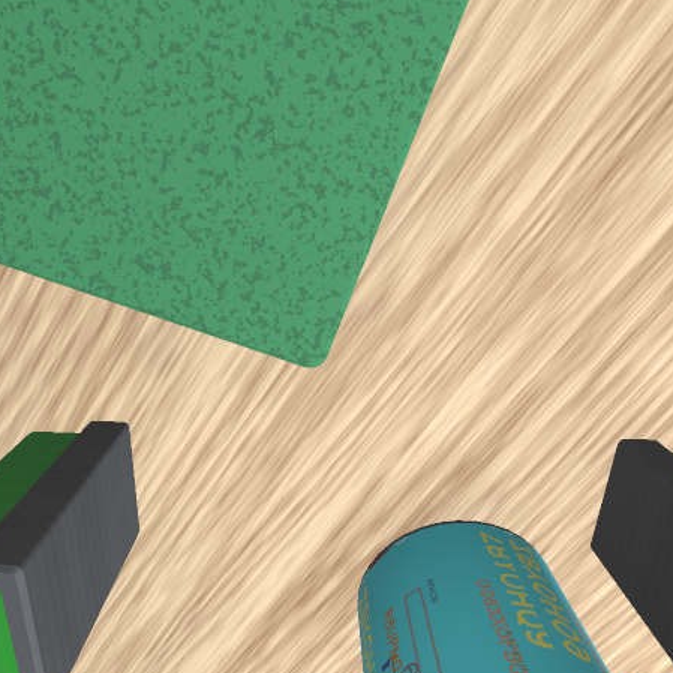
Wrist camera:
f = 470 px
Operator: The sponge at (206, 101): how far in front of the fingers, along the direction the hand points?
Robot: 0.013 metres
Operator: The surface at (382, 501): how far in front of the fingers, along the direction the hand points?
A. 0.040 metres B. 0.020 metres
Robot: A
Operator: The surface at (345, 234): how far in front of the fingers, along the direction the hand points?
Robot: 0.012 metres
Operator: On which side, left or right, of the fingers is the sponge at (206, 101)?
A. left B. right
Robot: A
